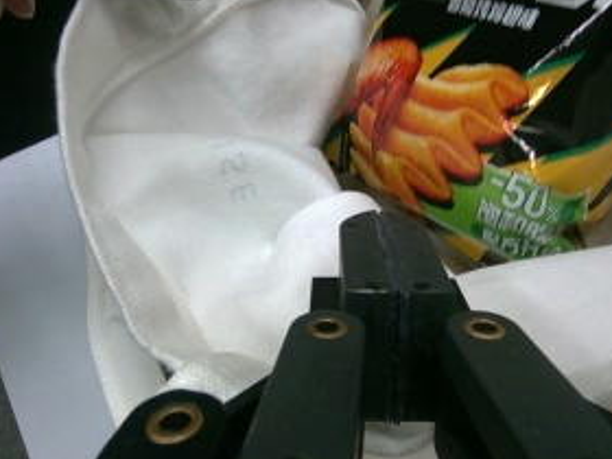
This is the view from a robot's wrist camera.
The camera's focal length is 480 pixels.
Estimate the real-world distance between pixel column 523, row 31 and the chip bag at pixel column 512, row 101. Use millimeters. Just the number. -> 23
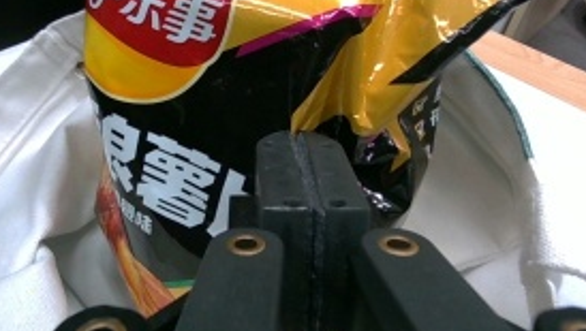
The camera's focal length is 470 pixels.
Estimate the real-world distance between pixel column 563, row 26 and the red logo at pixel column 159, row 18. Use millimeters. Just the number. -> 1911
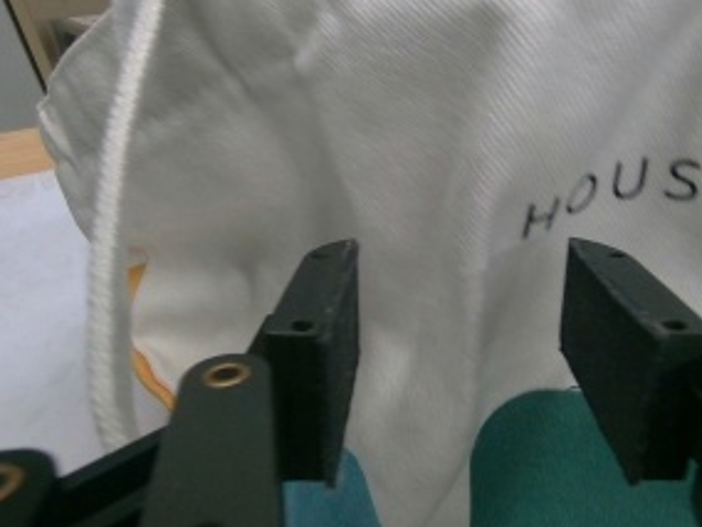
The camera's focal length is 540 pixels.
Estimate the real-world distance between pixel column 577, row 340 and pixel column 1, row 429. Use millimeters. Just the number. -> 260
